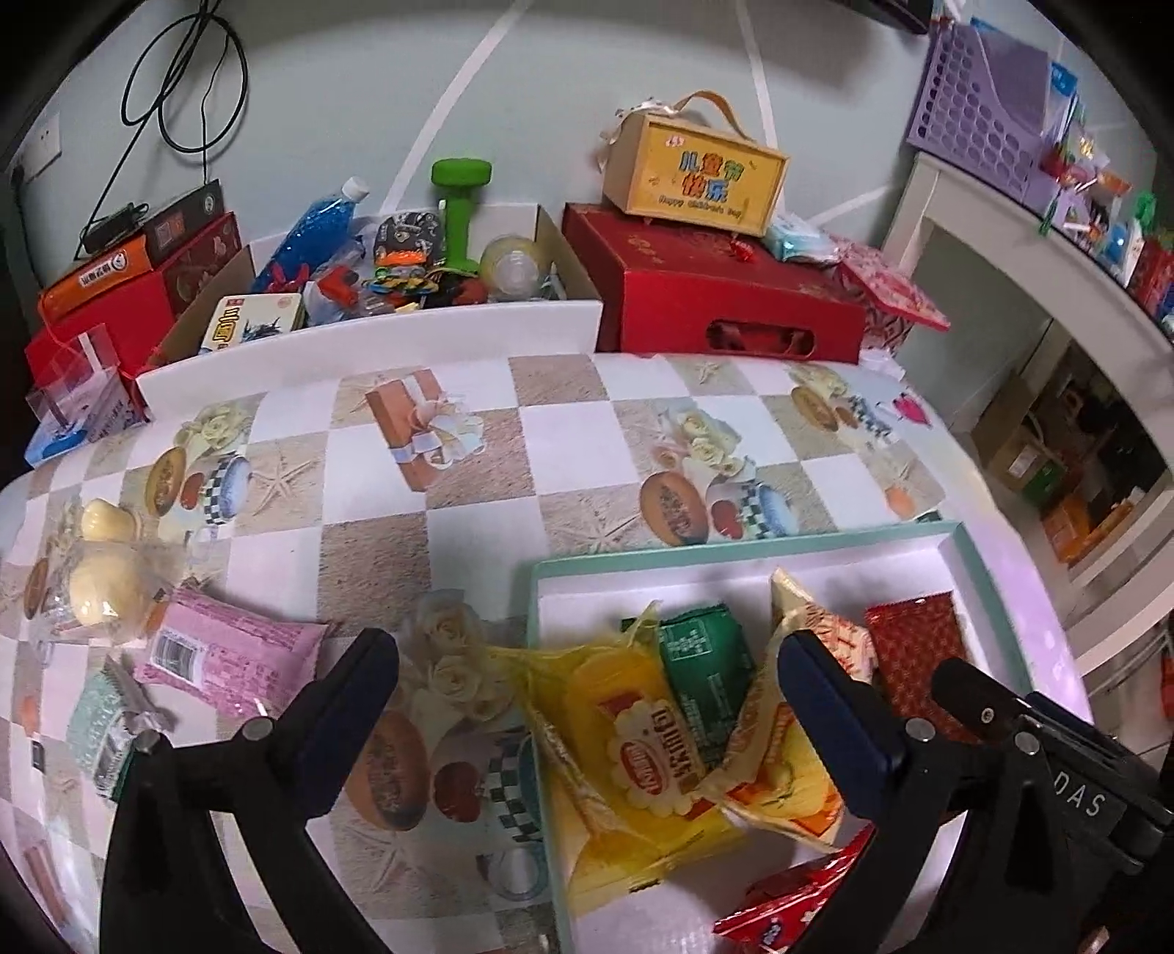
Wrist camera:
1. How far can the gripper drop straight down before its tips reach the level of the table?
The tool tip's height over the table is 7.4 cm.
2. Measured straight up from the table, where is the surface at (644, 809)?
Measured up from the table, the surface at (644, 809) is at 5.2 cm.
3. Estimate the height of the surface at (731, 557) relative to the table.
Relative to the table, the height of the surface at (731, 557) is 2.1 cm.
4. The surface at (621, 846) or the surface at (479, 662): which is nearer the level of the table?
The one that's lower is the surface at (479, 662).
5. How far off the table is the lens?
The camera is 19.9 cm above the table.
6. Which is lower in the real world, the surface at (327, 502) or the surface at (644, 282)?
The one that's lower is the surface at (327, 502).
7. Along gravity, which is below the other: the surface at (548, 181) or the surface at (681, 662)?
The one that's lower is the surface at (681, 662).
